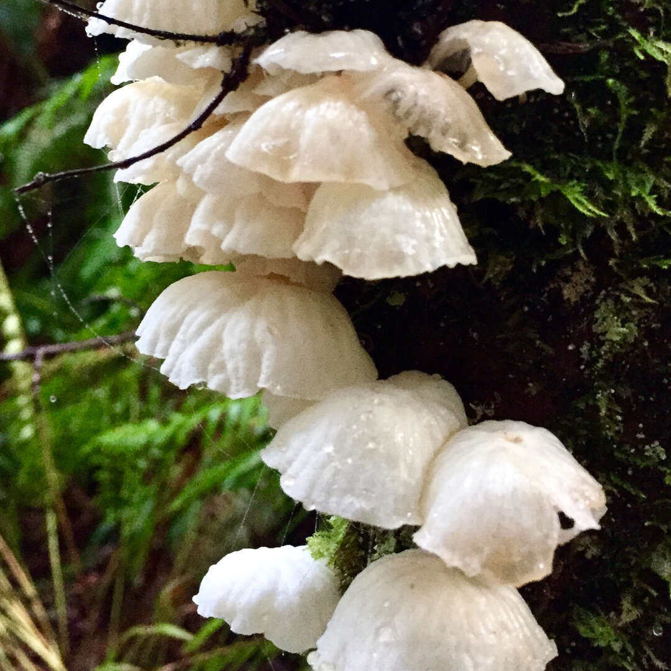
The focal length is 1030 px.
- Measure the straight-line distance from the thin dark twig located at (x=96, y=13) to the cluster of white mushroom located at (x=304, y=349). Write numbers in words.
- eight centimetres
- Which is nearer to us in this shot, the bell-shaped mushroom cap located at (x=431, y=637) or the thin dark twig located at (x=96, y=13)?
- the bell-shaped mushroom cap
